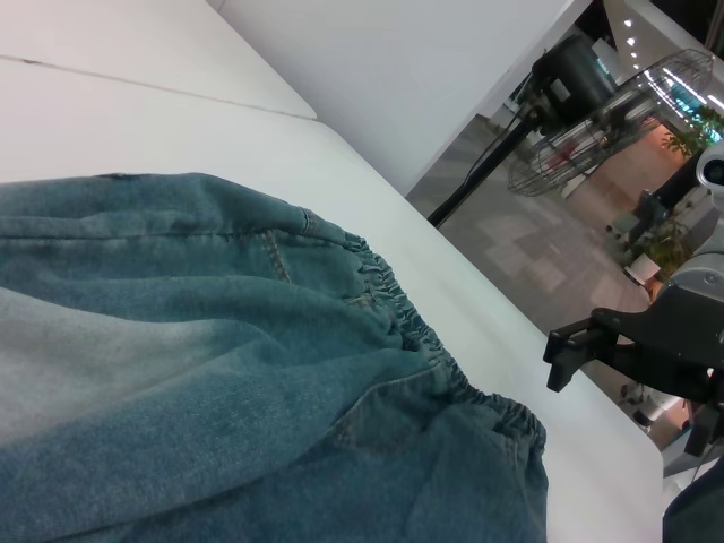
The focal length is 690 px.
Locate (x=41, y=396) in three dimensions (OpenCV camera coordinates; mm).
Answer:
(-124, 48, 274)

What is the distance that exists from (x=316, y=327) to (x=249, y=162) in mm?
237

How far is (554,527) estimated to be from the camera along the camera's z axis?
1.560ft

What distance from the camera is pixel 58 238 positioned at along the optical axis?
32.2 centimetres

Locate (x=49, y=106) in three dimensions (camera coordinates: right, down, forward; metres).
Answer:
(-0.204, -0.112, 0.465)

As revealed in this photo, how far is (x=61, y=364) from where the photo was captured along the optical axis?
284mm

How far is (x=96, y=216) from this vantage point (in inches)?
13.50

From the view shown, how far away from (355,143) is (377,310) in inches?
19.23

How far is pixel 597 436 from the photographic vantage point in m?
0.667

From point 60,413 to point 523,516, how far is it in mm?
275

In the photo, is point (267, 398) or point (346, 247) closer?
point (267, 398)

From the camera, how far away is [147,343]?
12.28 inches

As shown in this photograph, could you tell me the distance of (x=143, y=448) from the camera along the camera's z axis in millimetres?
257

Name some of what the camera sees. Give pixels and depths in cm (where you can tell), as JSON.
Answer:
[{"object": "waistband", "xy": [419, 328], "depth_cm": 50.6}, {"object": "standing fan", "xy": [588, 126]}]

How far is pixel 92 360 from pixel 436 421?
0.750 ft

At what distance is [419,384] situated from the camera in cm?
45.0

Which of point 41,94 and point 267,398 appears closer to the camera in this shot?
point 267,398
